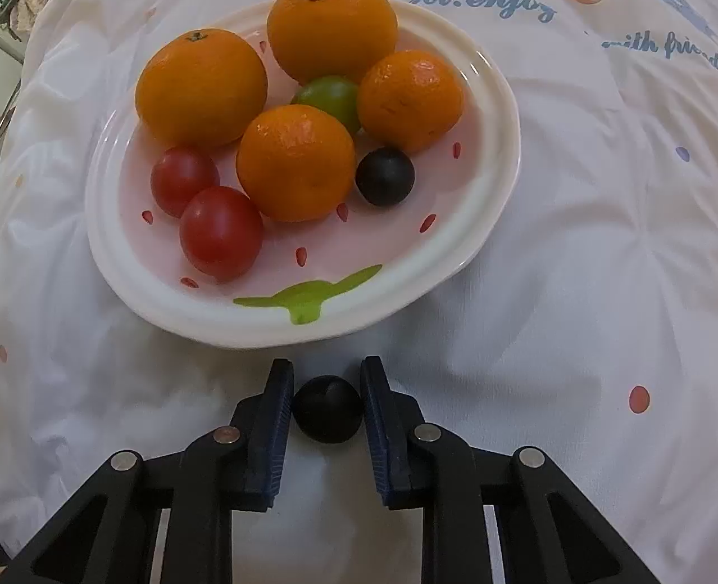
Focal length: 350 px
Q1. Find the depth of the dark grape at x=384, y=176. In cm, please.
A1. About 12.2 centimetres

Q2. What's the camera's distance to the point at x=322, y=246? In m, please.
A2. About 0.131 metres

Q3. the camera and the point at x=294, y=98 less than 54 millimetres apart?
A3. Nope

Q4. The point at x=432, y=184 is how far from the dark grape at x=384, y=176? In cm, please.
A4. About 2.0 centimetres

